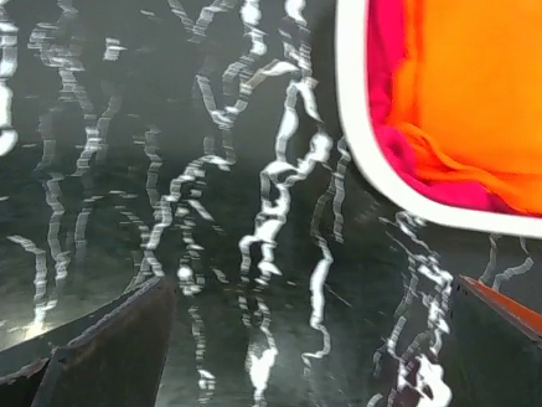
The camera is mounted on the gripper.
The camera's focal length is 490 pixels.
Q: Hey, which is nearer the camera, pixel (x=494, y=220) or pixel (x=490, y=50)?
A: Pixel (x=494, y=220)
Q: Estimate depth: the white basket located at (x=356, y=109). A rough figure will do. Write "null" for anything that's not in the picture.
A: 27cm
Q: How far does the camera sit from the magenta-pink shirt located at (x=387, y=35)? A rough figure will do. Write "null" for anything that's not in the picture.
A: 35cm
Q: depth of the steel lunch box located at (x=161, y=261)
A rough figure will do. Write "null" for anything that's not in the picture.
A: null
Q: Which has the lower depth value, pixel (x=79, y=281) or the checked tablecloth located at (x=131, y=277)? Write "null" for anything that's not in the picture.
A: null
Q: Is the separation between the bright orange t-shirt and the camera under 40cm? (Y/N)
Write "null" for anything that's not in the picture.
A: Y
